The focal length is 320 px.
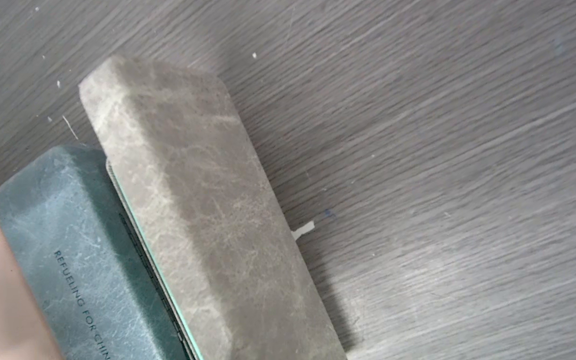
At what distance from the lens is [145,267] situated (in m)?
0.157

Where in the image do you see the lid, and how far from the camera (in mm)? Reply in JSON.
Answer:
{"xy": [215, 232], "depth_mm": 106}

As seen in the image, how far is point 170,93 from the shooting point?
12.0cm

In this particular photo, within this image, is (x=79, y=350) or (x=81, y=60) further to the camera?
(x=81, y=60)

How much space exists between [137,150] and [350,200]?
0.104m

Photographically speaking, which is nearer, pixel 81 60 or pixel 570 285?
pixel 570 285

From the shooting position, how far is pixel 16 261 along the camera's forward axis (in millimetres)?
166

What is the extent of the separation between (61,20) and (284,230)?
17.5 centimetres

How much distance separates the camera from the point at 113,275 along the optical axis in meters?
0.154

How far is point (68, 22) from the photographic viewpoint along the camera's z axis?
7.39 inches

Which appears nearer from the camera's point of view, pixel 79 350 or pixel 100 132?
pixel 100 132

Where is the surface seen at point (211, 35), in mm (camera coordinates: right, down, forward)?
(-41, -69, 172)

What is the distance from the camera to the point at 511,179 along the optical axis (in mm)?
150

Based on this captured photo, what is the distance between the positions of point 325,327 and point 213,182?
8.2cm

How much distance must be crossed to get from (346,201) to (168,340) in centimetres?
11.5

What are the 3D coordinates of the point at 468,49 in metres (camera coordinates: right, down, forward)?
(0.076, -0.051, 0.151)

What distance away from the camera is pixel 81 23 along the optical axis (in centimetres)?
18.6

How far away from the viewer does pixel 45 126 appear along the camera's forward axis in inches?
7.73
